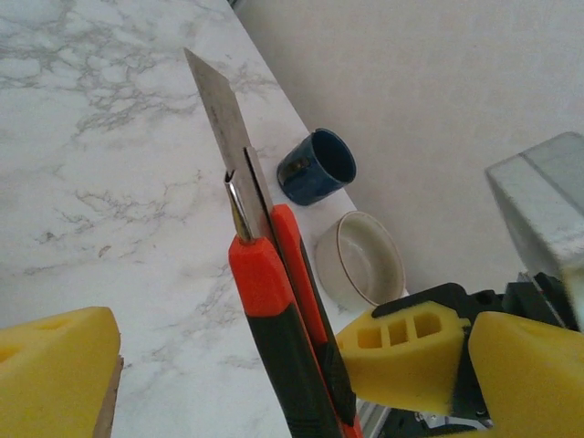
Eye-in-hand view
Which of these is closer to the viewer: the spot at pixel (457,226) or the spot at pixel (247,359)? When the spot at pixel (457,226) and the spot at pixel (247,359) are compared by distance to the camera, the closer is the spot at pixel (247,359).
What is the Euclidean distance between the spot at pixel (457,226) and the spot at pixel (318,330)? Going straight from the spot at pixel (457,226) to the spot at pixel (318,330) covers 0.568 meters.
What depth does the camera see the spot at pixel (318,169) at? From the lens, the spot at pixel (318,169) is about 0.476 meters away.
